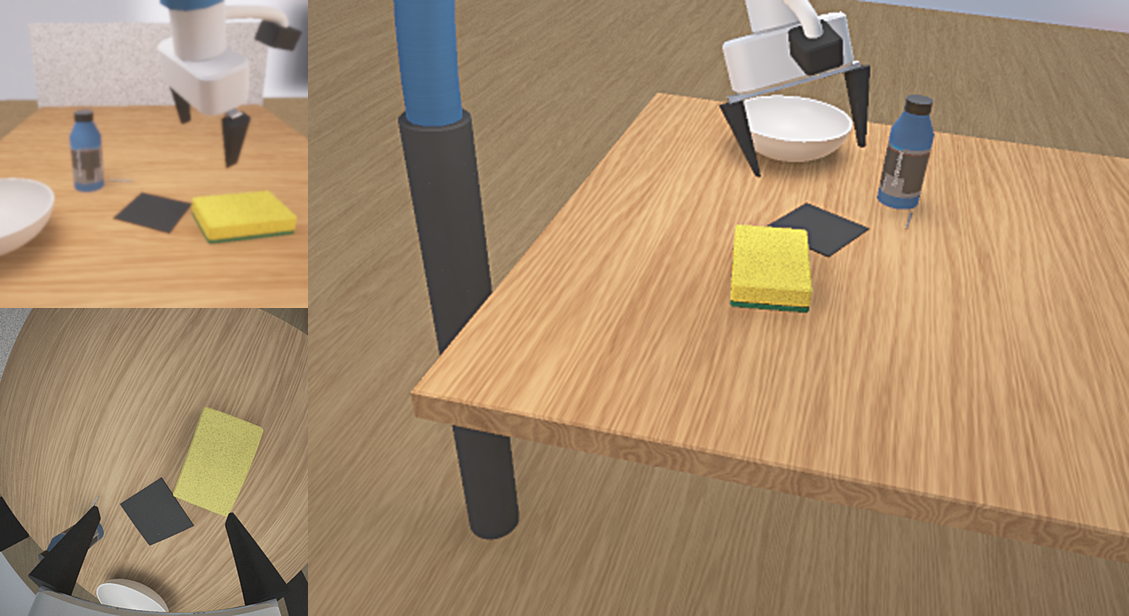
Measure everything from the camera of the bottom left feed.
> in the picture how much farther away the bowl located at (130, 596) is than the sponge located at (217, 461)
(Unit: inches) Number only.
4.5
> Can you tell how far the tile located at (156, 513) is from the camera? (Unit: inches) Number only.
9.7
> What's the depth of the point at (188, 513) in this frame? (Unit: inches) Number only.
9.2
